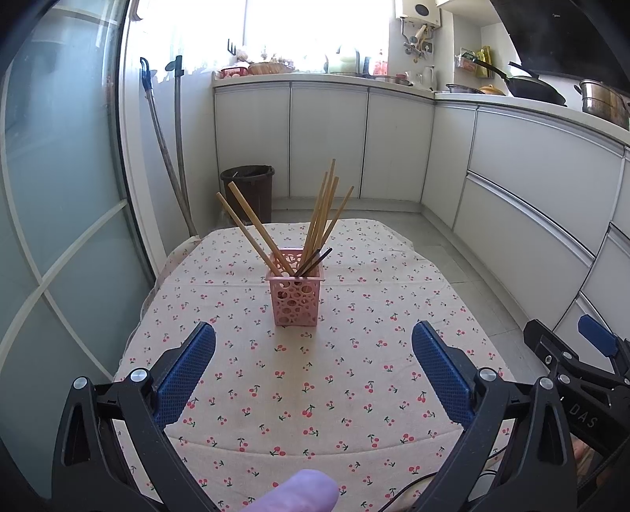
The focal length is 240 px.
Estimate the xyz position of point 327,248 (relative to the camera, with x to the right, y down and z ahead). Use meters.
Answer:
(0.027, -0.019, 0.560)

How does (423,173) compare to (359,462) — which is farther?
(423,173)

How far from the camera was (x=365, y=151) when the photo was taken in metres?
1.221

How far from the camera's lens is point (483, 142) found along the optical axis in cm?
76.0

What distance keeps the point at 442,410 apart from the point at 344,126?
1263 millimetres

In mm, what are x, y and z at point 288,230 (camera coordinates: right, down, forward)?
(-71, -70, 629)

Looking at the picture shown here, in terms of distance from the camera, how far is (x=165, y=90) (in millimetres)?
548

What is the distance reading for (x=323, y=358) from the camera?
324 millimetres

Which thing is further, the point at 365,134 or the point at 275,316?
the point at 365,134

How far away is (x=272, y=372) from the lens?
0.300 m

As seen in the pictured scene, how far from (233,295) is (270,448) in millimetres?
279

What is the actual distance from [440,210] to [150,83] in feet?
4.562

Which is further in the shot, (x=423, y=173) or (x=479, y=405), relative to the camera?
(x=423, y=173)

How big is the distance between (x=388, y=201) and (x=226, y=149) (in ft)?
3.225

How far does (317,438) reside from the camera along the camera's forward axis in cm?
22.3

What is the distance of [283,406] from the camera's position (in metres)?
0.258

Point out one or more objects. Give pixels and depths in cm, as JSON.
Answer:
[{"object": "dark bin", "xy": [249, 189], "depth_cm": 101.1}, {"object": "cherry-print tablecloth", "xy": [354, 354], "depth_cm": 33.1}, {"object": "pink perforated holder", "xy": [294, 301], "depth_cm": 34.4}]

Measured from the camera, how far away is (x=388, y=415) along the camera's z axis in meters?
0.247
